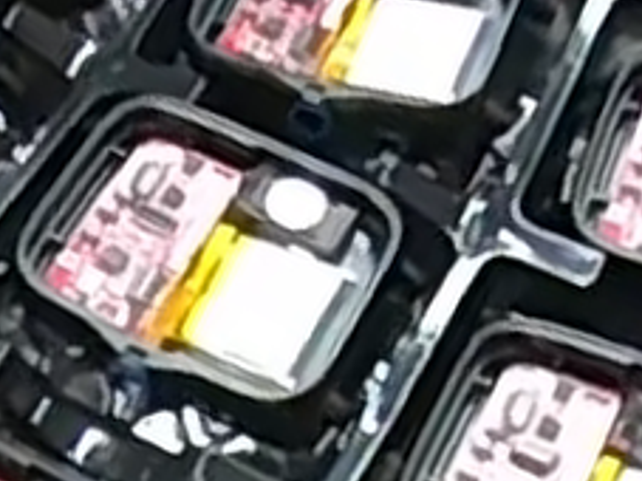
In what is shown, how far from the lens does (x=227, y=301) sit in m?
0.235

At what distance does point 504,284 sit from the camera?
0.241 meters

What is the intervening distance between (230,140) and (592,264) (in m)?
0.049

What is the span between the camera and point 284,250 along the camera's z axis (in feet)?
0.785

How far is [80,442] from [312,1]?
7.4 centimetres

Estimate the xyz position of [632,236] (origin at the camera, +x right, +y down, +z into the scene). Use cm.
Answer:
(4.0, -0.1, 24.8)

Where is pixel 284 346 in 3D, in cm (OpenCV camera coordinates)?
(-0.5, 1.3, 23.2)

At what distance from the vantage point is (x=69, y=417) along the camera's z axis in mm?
230

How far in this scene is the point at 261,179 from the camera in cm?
24.4

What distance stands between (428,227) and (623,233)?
2.6 cm

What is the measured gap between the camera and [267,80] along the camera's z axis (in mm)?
250

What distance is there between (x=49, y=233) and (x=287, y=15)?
0.049 meters

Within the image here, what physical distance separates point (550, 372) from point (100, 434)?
0.184ft

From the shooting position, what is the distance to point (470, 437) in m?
0.230

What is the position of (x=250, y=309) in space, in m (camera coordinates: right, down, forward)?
(-0.009, 0.009, 0.235)

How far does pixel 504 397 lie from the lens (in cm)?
23.3

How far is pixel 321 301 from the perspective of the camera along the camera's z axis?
236mm
